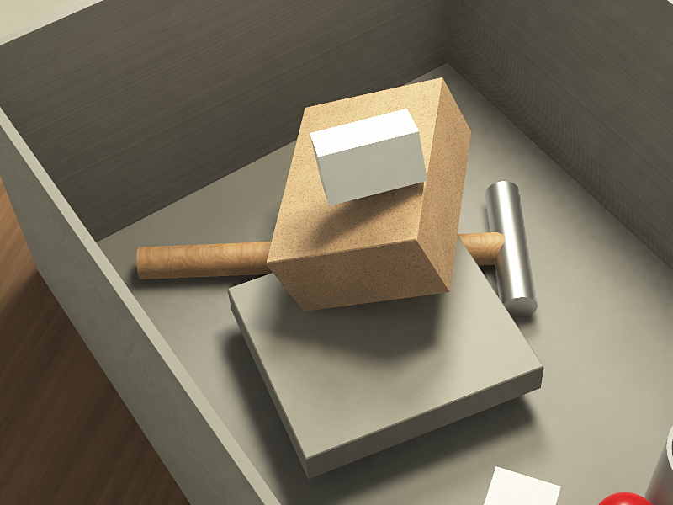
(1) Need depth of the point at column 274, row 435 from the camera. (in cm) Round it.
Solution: 81cm
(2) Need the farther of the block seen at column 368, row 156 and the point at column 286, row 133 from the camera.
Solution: The point at column 286, row 133
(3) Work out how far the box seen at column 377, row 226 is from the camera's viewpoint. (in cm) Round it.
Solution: 75cm
